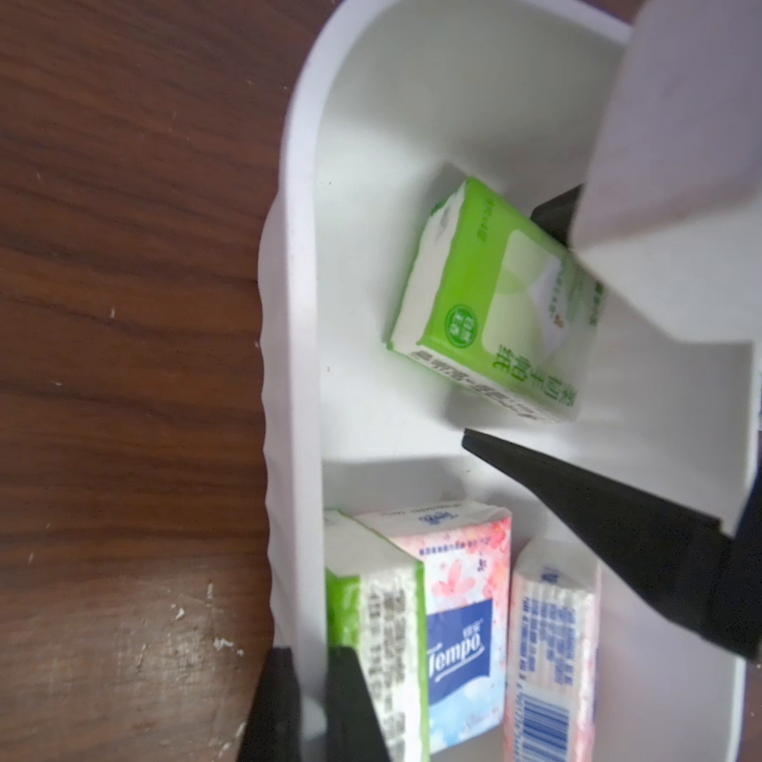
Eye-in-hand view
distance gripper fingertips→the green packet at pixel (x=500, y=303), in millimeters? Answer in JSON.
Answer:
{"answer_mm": 107}
